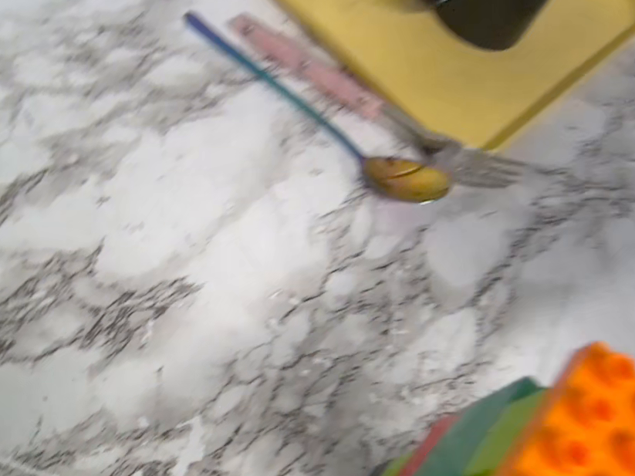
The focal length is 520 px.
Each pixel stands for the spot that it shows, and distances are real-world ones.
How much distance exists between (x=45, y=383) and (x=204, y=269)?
96 millimetres

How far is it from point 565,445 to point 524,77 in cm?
34.6

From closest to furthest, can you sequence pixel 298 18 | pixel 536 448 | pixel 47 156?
pixel 536 448 → pixel 47 156 → pixel 298 18

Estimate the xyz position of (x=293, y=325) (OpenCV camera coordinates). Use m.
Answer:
(-0.013, 0.043, 0.269)

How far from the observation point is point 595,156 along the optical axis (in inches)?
16.68

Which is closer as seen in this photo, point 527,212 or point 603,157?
point 527,212

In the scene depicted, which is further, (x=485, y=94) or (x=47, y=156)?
(x=485, y=94)

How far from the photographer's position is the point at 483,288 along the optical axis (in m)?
0.33

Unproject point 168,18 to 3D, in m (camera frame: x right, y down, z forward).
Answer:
(-0.099, -0.132, 0.348)

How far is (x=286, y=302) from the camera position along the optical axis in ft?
0.90

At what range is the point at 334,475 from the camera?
237 mm

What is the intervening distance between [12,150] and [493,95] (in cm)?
32.3

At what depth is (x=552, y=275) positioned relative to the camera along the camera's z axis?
35.1 cm

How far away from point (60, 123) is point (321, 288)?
0.554 ft

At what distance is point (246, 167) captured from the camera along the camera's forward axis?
30.9cm

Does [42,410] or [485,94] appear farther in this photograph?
[485,94]

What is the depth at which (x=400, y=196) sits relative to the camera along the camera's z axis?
33.0cm

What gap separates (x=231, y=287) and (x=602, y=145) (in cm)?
30.1

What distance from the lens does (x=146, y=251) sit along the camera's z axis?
25.8cm

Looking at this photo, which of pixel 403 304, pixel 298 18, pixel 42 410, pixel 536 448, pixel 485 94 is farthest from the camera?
pixel 485 94

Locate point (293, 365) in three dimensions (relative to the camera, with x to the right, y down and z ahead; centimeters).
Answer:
(-1.3, 6.0, 25.7)

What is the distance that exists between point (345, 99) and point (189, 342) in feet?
0.63

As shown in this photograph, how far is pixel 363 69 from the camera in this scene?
1.223ft
